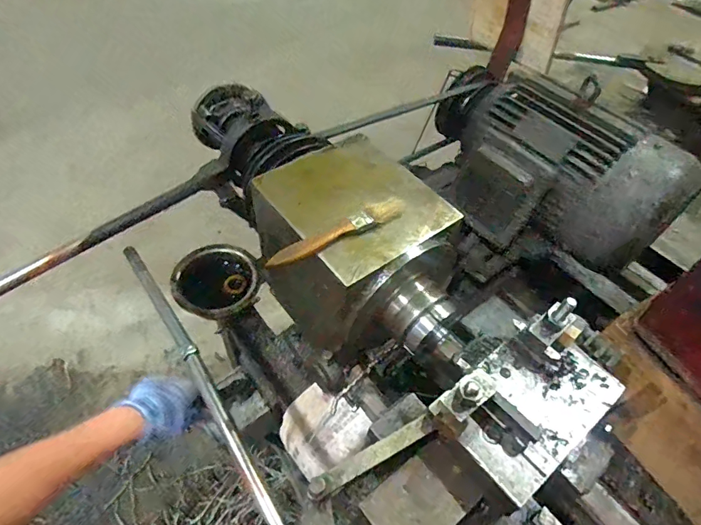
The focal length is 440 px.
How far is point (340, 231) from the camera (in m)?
0.413
